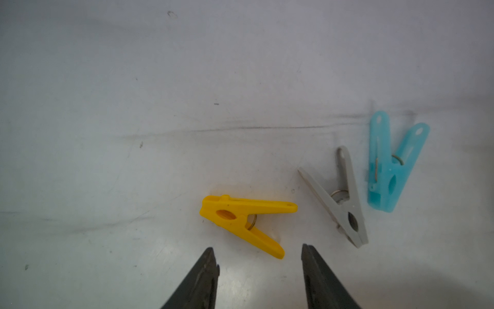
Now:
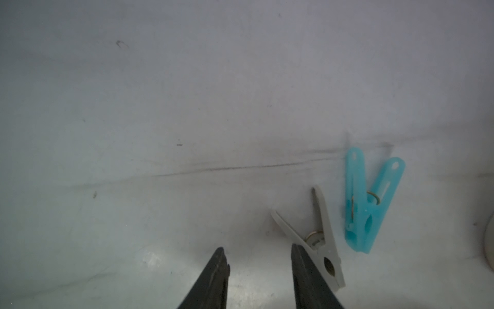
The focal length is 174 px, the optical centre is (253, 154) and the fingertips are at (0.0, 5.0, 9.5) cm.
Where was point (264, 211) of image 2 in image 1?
[290, 170]
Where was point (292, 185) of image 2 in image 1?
[318, 147]
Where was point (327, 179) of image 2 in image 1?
[351, 143]
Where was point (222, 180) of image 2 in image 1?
[253, 138]
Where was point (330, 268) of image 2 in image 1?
[354, 222]
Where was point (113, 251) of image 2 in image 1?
[153, 197]
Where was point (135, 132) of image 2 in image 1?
[178, 91]
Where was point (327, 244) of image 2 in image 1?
[352, 200]
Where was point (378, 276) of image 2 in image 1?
[401, 241]
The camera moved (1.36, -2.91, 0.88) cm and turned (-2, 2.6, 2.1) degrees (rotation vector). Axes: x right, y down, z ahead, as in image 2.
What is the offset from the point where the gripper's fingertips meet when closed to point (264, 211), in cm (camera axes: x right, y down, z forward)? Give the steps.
Same point in image 1: (290, 170)
Lens distortion: small
Corrected for the turn = (290, 170) rotated by (2, -2.6, -2.1) degrees = (282, 163)
Disparity in y = 163 - 211 = -48 px
Pixels from centre = 163 - 154 = 9 px
Depth = (focal length × move down - pixels from centre × move ahead) / disparity = (174 × (-2.91) - 9 × 0.88) / (-48) = (-506.34 - 7.92) / (-48) = -514.26 / (-48) = 10.7 cm
Right of the camera ≈ 0.6 cm
Down from the camera ≈ 3.3 cm
Offset = (right, down, depth) - fingertips = (0.6, 3.3, 10.7) - (0.0, 5.0, 9.5) = (0.6, -1.7, 1.2) cm
Between the fingers? no
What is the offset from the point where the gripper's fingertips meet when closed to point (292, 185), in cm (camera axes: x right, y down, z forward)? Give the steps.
Same point in image 1: (318, 147)
Lens distortion: small
Corrected for the turn = (318, 147) rotated by (2, -2.6, -2.1) degrees = (309, 139)
Disparity in y = 139 - 185 = -46 px
Pixels from centre = 139 - 154 = -15 px
Depth = (focal length × move down - pixels from centre × move ahead) / disparity = (174 × (-2.91) - (-15) × 0.88) / (-46) = (-506.34 - (-13.2)) / (-46) = -493.14 / (-46) = 10.7 cm
Right of the camera = (x - centre x) × depth / focal length = (292 - 253) × 10.7 / 174 = 2.4 cm
Down from the camera = (y - centre y) × depth / focal length = (185 - 154) × 10.7 / 174 = 1.9 cm
Offset = (right, down, depth) - fingertips = (2.4, 1.9, 10.7) - (0.0, 5.0, 9.5) = (2.4, -3.1, 1.2) cm
Between the fingers? no
